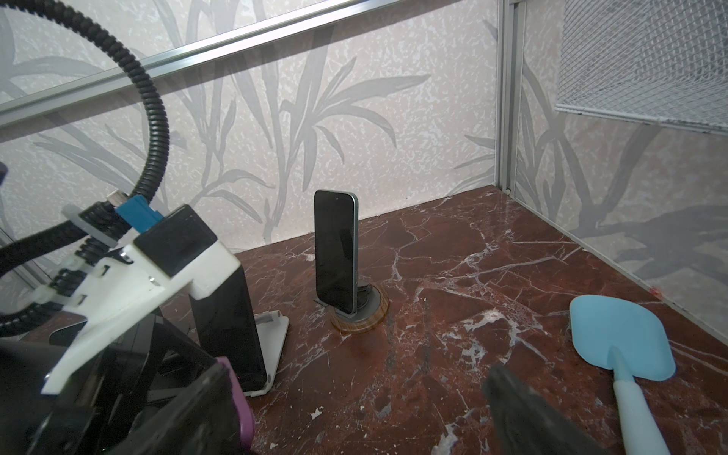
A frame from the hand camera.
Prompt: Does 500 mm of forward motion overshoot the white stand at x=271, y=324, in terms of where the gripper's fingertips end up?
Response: Yes.

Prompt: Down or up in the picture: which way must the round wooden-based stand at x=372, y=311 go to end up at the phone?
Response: Up.

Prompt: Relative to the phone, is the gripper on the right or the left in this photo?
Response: Right.

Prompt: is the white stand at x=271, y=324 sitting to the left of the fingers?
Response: Yes.

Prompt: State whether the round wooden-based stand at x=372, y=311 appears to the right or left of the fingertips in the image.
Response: Right.

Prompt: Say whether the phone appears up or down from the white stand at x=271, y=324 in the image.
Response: Up.

